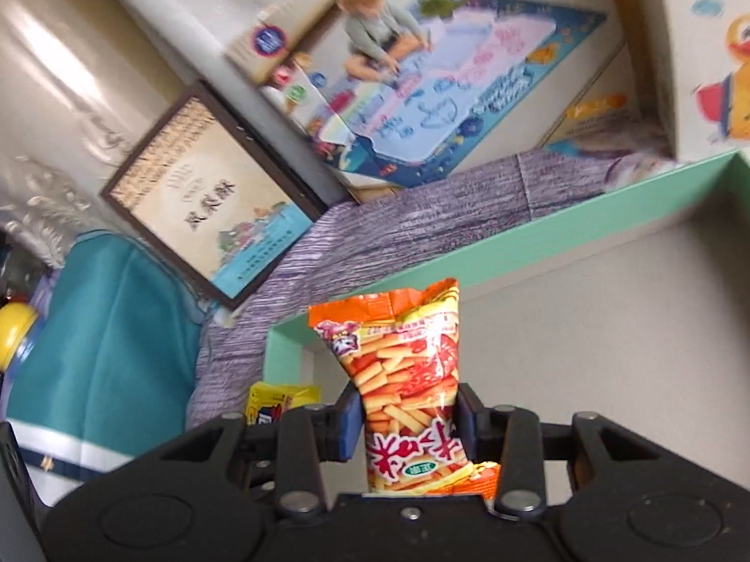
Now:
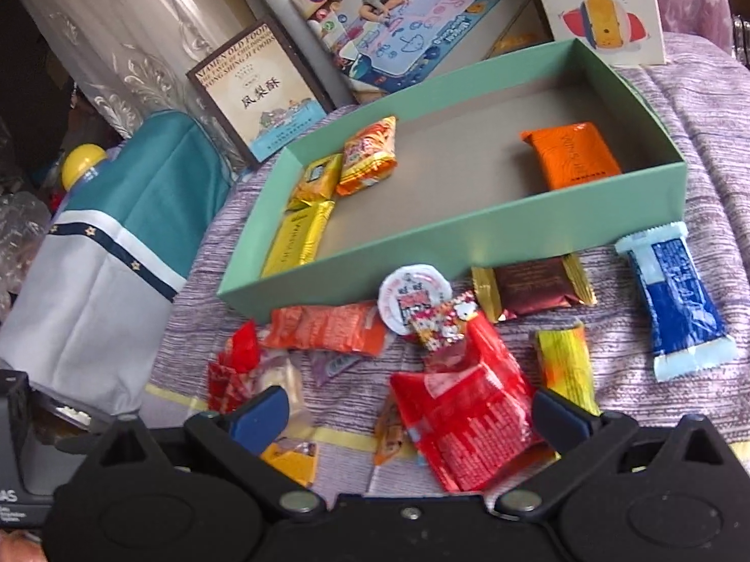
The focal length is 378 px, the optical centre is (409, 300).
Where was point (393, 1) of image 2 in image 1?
[404, 46]
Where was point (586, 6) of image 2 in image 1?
[732, 82]
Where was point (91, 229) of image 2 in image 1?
[46, 461]
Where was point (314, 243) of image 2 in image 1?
hidden
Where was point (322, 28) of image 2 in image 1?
[286, 98]
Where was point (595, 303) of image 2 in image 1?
out of view
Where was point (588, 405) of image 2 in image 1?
out of view
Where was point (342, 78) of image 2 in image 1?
[329, 170]
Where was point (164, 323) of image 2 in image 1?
hidden
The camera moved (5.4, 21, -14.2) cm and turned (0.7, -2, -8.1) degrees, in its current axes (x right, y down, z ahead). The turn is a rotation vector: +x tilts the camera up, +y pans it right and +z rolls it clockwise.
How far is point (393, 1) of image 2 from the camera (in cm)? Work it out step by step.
Match in image 1: (404, 46)
Lens distortion: too large to triangulate
Depth by eye ≈ 39.3 cm
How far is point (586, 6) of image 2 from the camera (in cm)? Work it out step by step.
Match in image 1: (732, 82)
Lens distortion: too large to triangulate
Depth by eye ≈ 28.9 cm
